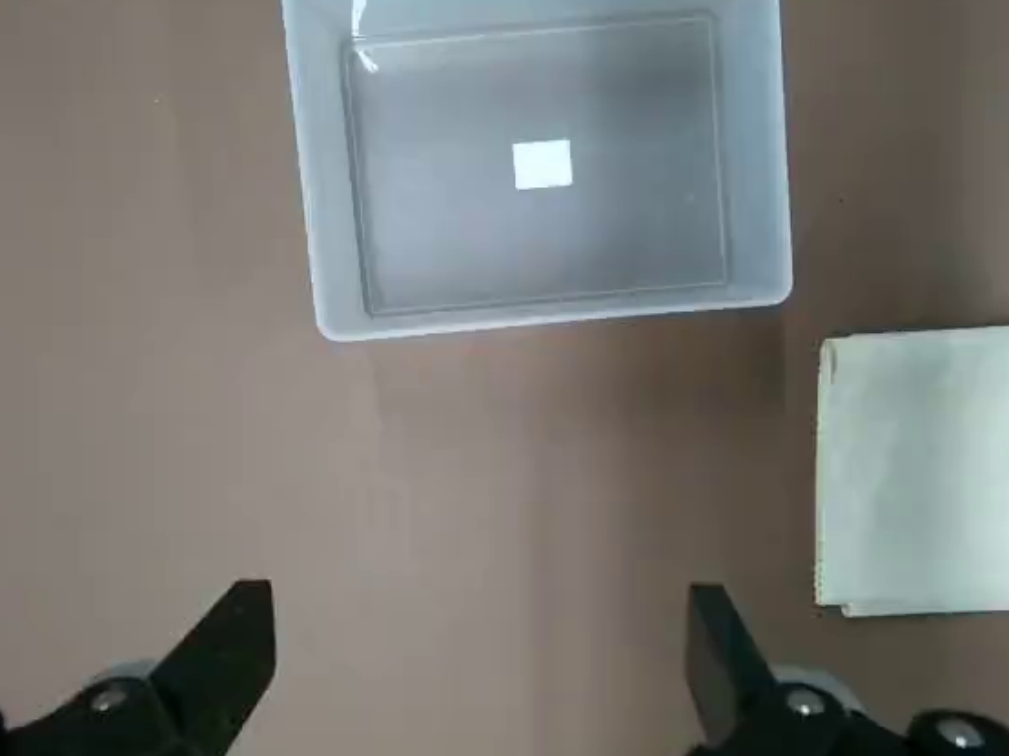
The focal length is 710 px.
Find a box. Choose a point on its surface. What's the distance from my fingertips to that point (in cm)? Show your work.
Where the fingertips would meet: pixel (484, 594), depth ≈ 15.6 cm
Box: pixel (323, 292), depth ≈ 48.3 cm
Forward = object depth − fingertip depth = 48.3 − 15.6 = 32.7 cm
Right of the fingertips ≈ -12.8 cm
Down from the fingertips ≈ -10.1 cm
Distance = √(forward² + right² + down²) = √(32.7² + (-12.8)² + (-10.1)²) = 36.5 cm
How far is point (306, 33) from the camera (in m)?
0.483
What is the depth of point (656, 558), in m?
0.599
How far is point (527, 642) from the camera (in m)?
0.605
